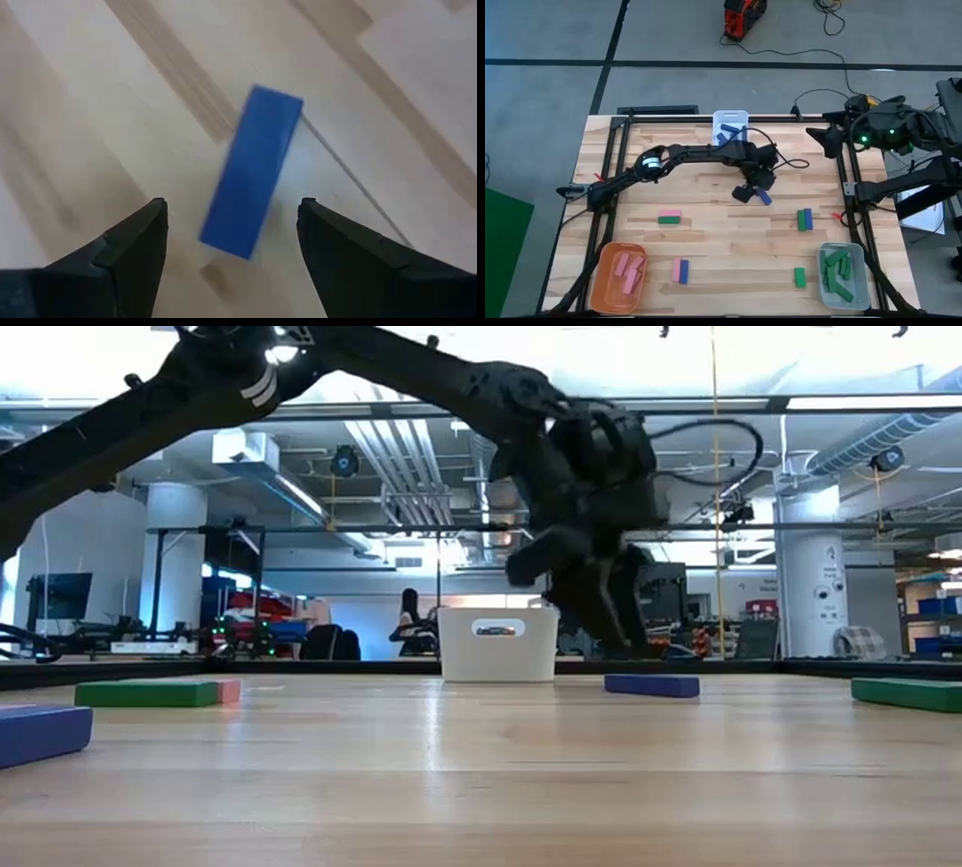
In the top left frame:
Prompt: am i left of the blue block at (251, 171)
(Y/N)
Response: Y.

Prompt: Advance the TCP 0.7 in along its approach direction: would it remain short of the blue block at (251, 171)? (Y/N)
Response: Y.

